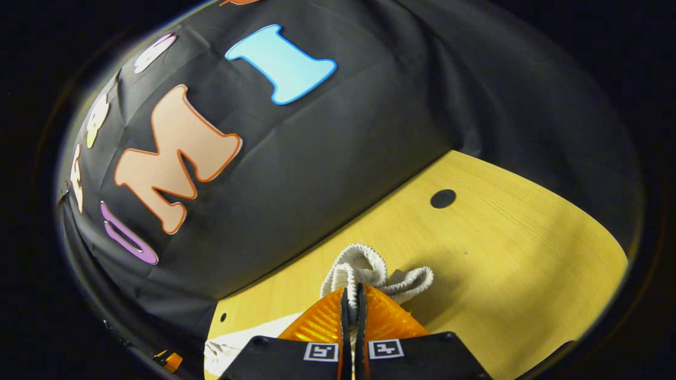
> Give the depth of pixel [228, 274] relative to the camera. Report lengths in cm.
57.4 cm
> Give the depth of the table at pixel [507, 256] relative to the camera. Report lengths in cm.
19.8 cm
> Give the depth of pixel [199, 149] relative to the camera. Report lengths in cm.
37.0 cm
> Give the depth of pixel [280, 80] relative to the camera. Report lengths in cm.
34.8 cm
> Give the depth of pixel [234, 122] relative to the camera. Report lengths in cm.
36.5 cm
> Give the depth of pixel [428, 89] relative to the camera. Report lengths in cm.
42.3 cm
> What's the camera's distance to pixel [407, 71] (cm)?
38.2 cm
